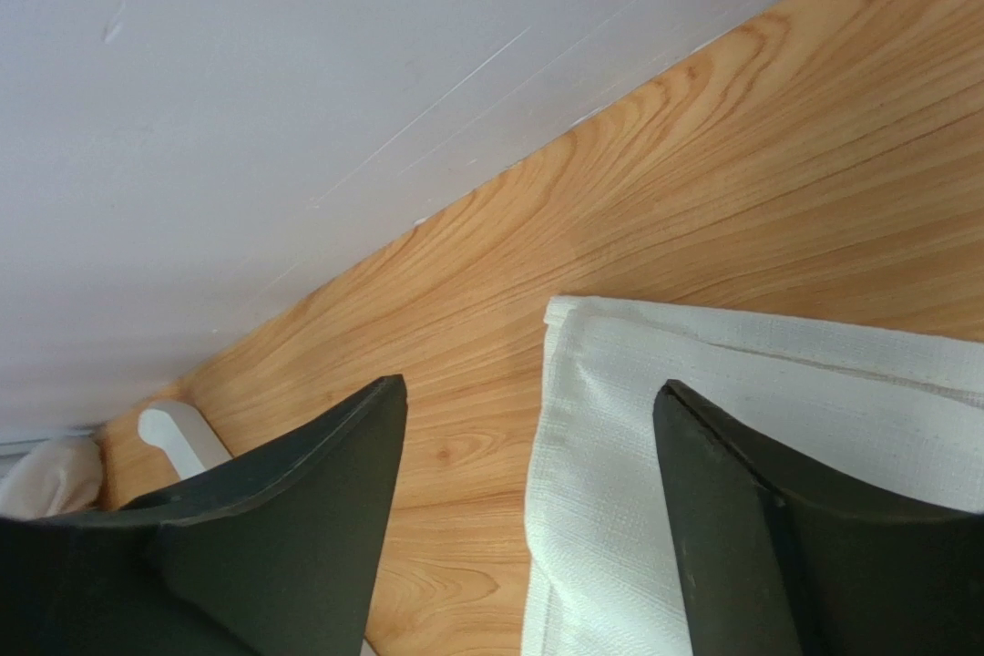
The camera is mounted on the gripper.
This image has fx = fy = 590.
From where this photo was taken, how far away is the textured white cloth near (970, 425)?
Approx. 0.127 m
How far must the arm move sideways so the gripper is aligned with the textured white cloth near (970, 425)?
0.098 m right
